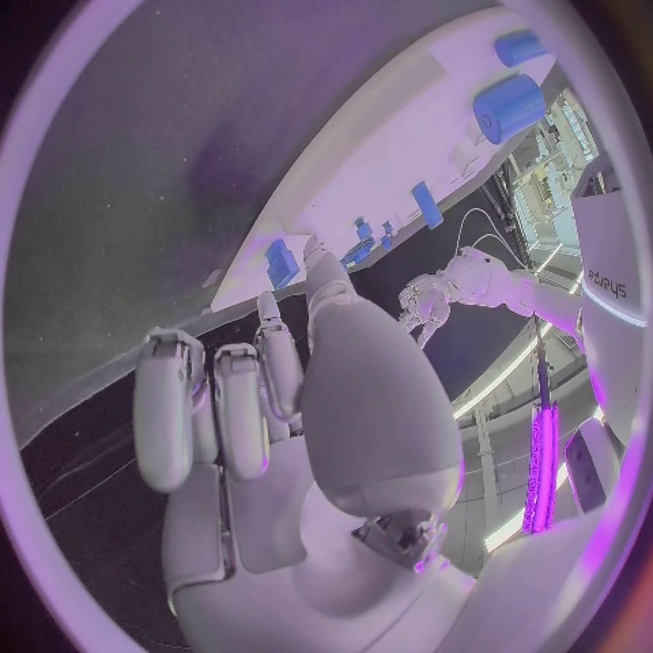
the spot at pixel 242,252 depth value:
4.7 in
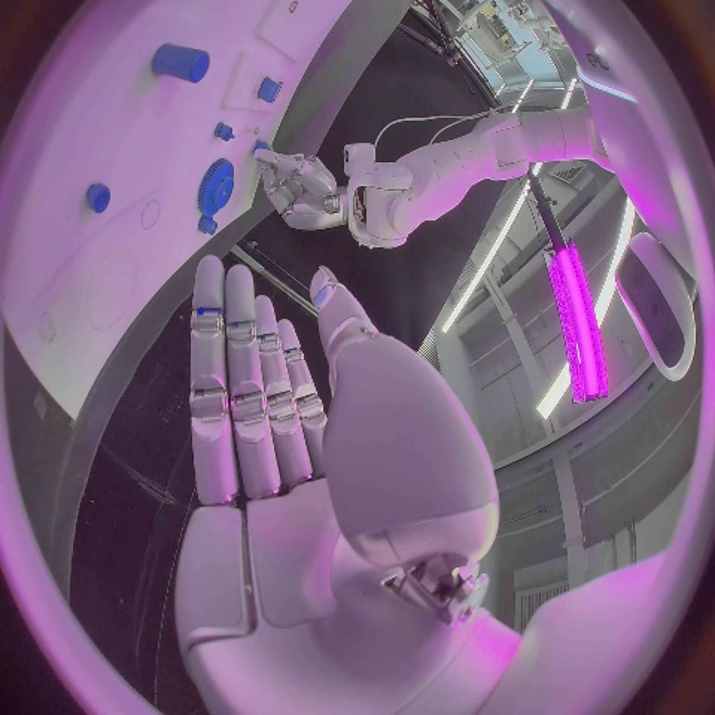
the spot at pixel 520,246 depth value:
85.7 in
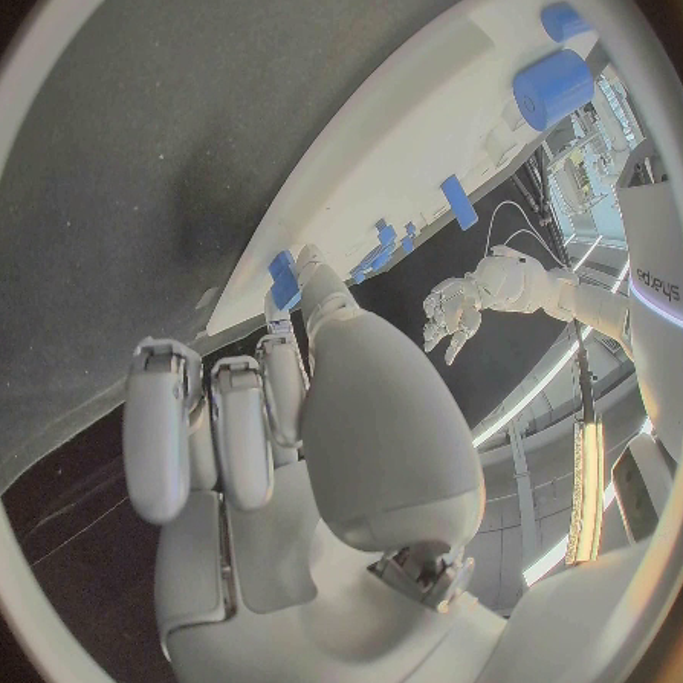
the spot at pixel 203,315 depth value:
5.2 in
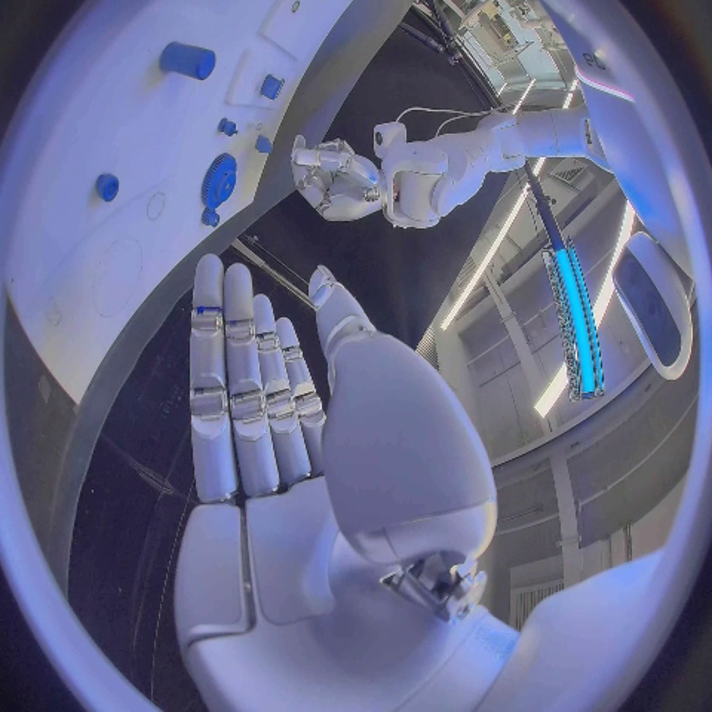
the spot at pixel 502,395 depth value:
84.3 in
